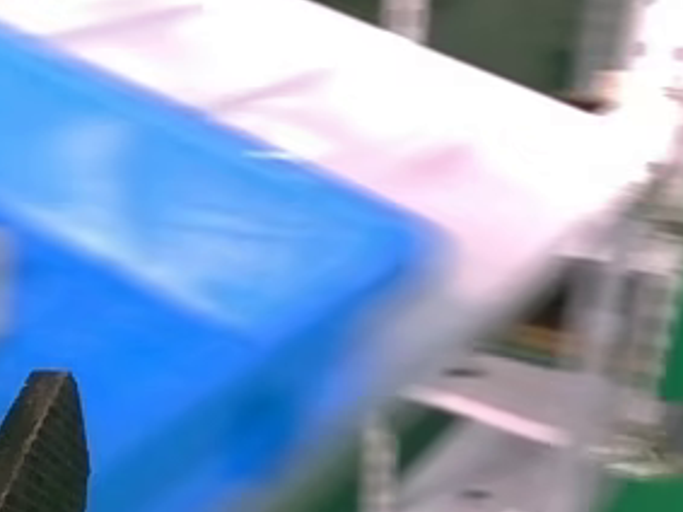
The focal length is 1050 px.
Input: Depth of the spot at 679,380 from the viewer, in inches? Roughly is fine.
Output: About 59 in from the camera.
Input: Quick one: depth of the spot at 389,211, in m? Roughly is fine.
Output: It's roughly 0.35 m from the lens.
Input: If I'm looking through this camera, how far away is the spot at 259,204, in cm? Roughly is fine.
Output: Approximately 37 cm.
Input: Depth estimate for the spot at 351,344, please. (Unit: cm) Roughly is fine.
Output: It's roughly 32 cm from the lens.
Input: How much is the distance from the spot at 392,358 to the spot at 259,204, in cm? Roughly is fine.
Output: Somewhere around 7 cm.
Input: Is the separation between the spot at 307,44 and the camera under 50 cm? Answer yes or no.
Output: no
